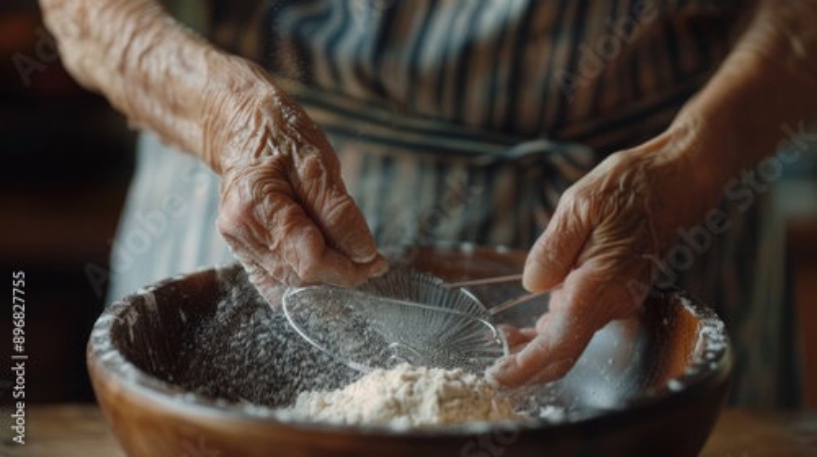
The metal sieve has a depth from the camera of 103.9 centimetres.
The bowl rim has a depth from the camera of 80.9 centimetres.
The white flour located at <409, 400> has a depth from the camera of 91.0 centimetres.
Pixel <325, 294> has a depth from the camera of 101.0 centimetres.
